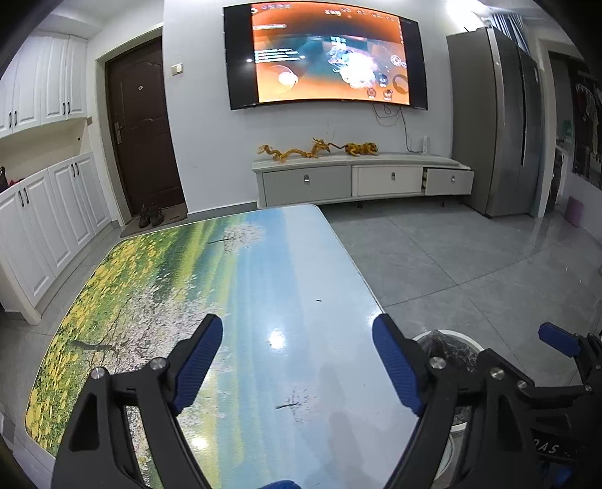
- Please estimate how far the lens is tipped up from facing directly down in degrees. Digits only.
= 59
